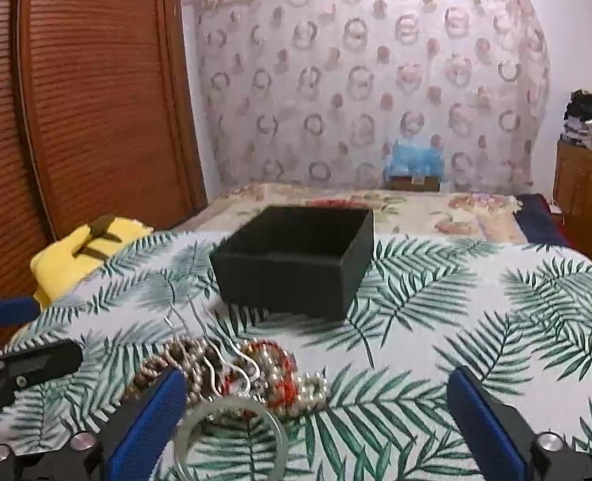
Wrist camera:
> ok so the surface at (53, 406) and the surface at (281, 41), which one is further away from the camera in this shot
The surface at (281, 41)
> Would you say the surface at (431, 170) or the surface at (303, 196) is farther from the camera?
The surface at (431, 170)
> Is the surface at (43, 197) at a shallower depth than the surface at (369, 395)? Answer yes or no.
No
